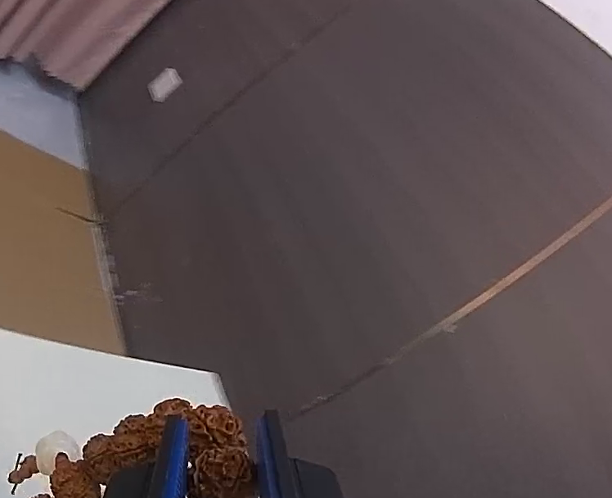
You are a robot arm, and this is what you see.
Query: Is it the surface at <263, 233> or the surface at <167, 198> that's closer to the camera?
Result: The surface at <263, 233> is closer.
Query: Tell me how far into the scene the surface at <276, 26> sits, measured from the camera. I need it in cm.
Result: That's 125.6 cm.
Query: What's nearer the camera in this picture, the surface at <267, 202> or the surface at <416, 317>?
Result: The surface at <416, 317>, I think.
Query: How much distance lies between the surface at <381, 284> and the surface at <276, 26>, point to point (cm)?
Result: They're about 78.1 cm apart.
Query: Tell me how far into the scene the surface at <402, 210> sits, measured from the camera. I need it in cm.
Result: Looks like 90.8 cm.
